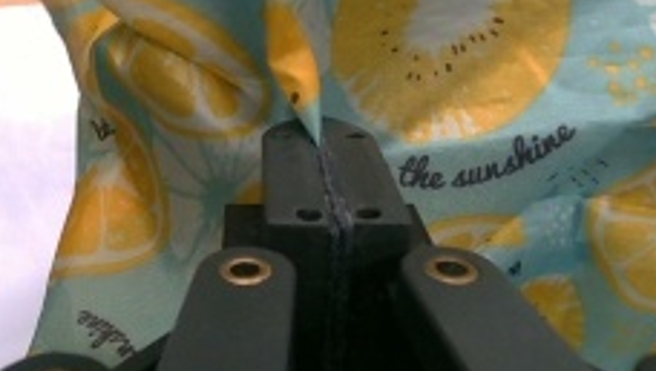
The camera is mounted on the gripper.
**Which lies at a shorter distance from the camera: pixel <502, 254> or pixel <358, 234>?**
The nearer one is pixel <358, 234>.

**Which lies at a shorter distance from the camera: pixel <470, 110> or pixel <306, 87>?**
The nearer one is pixel <306, 87>.

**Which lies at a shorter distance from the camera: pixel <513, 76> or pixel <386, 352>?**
The nearer one is pixel <386, 352>.

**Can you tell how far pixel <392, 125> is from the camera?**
14 cm or so.

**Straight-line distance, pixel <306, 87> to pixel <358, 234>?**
Somewhere around 3 cm.

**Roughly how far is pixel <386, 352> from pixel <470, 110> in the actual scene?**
They're about 7 cm apart.

